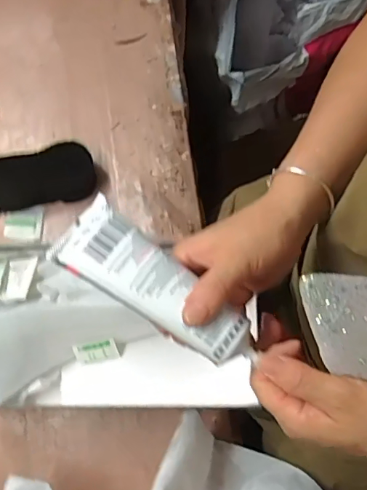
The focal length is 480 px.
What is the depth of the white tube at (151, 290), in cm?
33.3
